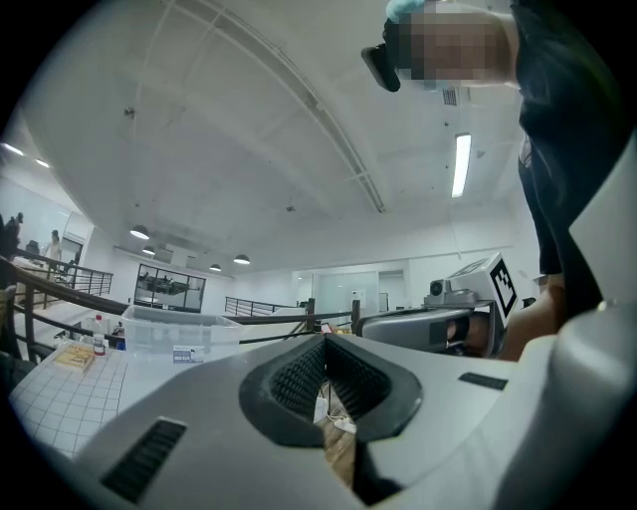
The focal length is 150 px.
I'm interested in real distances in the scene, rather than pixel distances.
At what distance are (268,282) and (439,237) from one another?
5.831 metres

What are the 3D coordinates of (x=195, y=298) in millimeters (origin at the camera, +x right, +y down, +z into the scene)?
(-6597, 2224, 6521)

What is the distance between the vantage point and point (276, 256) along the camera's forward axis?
17.470ft

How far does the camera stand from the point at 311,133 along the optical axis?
1983mm

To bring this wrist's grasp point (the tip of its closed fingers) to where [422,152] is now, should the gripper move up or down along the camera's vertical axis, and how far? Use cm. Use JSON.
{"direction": "up", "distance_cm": 176.1}

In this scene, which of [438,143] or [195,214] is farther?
[195,214]

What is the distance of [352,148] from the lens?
6.404ft

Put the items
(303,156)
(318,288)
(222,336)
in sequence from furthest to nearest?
1. (318,288)
2. (303,156)
3. (222,336)

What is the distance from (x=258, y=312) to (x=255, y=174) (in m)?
5.205

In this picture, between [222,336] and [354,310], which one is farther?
[354,310]

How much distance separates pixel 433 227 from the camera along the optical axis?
108.34 inches

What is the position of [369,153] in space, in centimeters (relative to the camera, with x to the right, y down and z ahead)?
(79.9, -163.9, 205.7)

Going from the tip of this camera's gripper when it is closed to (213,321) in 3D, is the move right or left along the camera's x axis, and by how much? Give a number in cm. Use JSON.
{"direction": "left", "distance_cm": 79.7}

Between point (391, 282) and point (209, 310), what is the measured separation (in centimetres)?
948.2

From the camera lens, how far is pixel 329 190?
3315 millimetres

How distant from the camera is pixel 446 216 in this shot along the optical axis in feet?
8.592

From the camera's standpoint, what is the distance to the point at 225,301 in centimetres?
738.2

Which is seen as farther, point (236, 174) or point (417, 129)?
point (236, 174)

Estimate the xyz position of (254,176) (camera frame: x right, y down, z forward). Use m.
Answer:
(-1.430, -1.753, 2.919)

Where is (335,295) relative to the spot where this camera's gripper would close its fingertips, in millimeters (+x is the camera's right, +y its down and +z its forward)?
(633, 1469, 5655)

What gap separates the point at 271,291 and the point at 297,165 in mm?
4617

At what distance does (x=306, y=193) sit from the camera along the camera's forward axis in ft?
10.576

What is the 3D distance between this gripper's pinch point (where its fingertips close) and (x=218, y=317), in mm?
1180

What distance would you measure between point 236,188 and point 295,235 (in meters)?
2.321

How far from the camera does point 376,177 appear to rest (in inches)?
97.87

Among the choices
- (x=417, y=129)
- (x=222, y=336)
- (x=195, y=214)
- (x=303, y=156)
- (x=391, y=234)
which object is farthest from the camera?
(x=195, y=214)

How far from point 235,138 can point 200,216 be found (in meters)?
3.606
